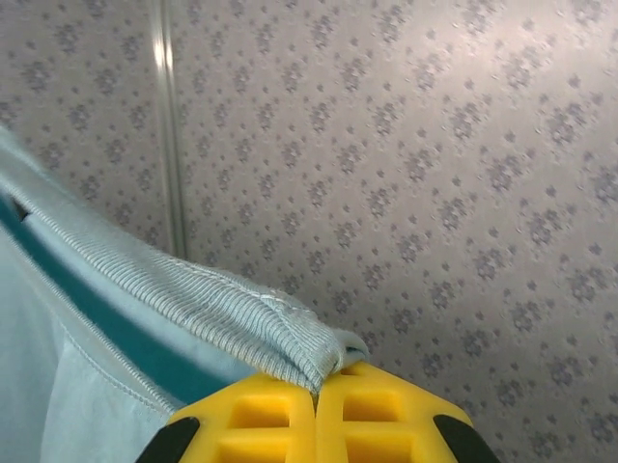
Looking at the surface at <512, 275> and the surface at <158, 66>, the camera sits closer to the surface at <512, 275>.
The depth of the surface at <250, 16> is 653 mm.
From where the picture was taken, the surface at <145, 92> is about 771 mm away.
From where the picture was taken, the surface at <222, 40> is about 700 mm away.
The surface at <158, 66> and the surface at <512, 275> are 760 mm apart.
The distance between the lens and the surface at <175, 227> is 874 mm.
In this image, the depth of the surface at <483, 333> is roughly 561 mm.
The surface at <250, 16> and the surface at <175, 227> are 475 mm apart.
